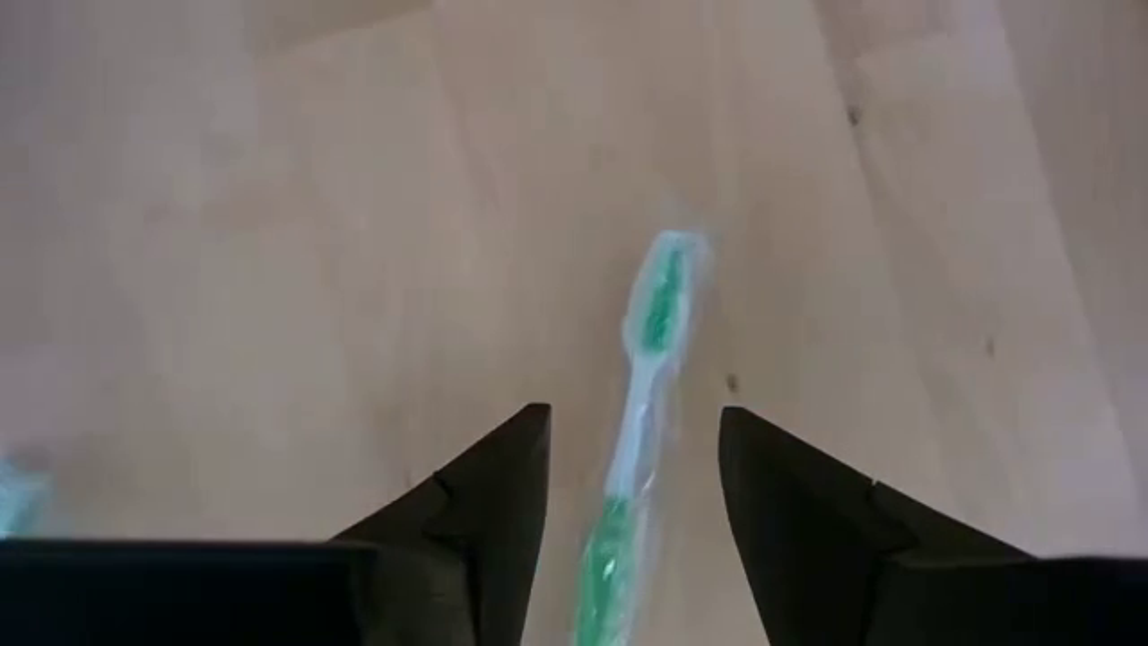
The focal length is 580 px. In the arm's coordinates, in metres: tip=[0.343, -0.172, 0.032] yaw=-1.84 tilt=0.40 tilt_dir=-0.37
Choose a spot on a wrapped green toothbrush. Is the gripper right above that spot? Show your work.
Wrapped green toothbrush: pixel (641, 388)
Spot straight below the gripper: (613, 411)
Gap right in the picture ~ 0.007 m
Gap up in the picture ~ 0.006 m
Picture right, in the arm's axes = (cos(yaw), sin(yaw)) = (cos(-1.84), sin(-1.84)) = (-0.266, -0.964)
Picture up, in the arm's axes = (-sin(yaw), cos(yaw)) = (0.964, -0.266)
Move = gap right * picture right + gap up * picture up = 0.007 * (-0.266, -0.964) + 0.006 * (0.964, -0.266) = (0.004, -0.008) m
New position = tip + move = (0.343, -0.172) + (0.004, -0.008) = (0.347, -0.180) m
Length of the move = sqrt(0.004**2 + (-0.008)**2) = 0.009 m
Lined up (within 0.02 m)? 0.009 < 0.02, so yes
